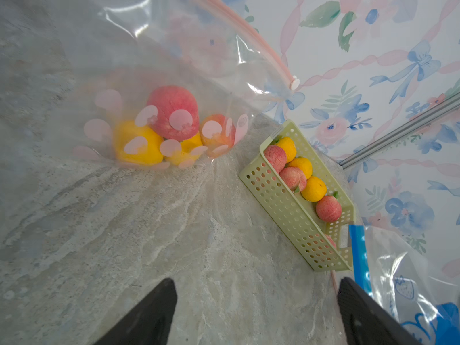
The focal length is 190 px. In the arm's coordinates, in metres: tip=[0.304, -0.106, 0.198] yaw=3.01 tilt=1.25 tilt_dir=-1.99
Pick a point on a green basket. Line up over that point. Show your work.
Green basket: at (288, 215)
Spot straight below the gripper: (146, 314)
Gap right in the image ≈ 0.199 m
Gap up in the image ≈ 0.158 m
Image right, in the arm's axes = (cos(yaw), sin(yaw)) = (cos(3.01), sin(3.01)) = (-0.991, 0.131)
Image up, in the arm's axes = (-sin(yaw), cos(yaw)) = (-0.131, -0.991)
Move = gap right * image right + gap up * image up = 0.199 * (-0.991, 0.131) + 0.158 * (-0.131, -0.991) = (-0.218, -0.131) m
New position = tip + move = (0.304, -0.106) + (-0.218, -0.131) = (0.086, -0.237) m
Distance to move = sqrt((-0.218)^2 + (-0.131)^2) = 0.254 m
Lined up already (within 0.02 m)? 0.254 >= 0.02, so no
